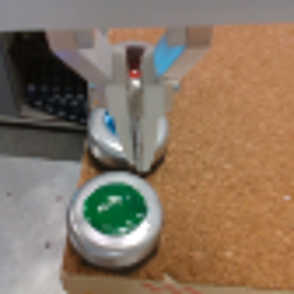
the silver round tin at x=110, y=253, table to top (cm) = 3
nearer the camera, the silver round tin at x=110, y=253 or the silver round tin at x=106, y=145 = silver round tin at x=110, y=253
